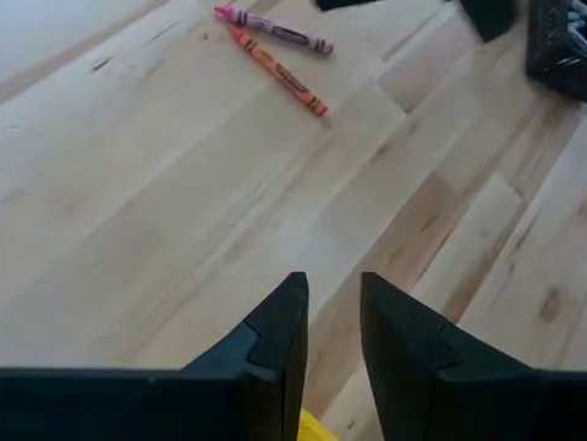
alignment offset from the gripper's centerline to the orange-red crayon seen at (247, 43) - 4.9 centimetres left / 8.0 centimetres up.
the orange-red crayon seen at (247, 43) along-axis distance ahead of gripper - 21.6 centimetres.
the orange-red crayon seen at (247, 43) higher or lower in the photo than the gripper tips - Higher.
